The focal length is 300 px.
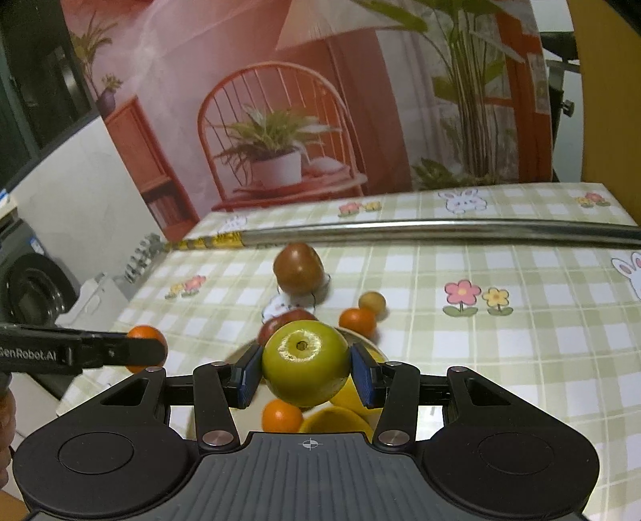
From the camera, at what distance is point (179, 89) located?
62.7 cm

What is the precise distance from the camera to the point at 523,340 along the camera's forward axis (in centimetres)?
22.9

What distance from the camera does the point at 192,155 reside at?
765 millimetres

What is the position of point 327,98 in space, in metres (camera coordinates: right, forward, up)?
(0.045, 0.595, 0.414)

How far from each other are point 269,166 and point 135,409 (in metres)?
0.77

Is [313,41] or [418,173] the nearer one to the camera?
[313,41]

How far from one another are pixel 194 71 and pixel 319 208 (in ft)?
1.65

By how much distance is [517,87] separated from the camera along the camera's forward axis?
0.44m

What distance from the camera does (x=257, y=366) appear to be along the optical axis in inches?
4.88

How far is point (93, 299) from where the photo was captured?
1.04m

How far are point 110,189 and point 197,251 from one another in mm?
1002

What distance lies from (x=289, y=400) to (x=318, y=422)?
0.08 metres

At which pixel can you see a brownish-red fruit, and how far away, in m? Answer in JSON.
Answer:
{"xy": [299, 271], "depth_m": 0.351}

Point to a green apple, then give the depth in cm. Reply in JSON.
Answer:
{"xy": [305, 367], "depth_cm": 12.1}

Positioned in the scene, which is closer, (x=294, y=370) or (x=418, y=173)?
(x=294, y=370)

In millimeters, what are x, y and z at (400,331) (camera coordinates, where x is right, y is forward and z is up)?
(94, 295, -53)

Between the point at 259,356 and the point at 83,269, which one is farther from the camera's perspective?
the point at 83,269

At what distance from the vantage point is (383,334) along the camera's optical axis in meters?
0.30

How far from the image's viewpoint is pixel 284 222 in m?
0.56

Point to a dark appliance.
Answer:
[36, 289]
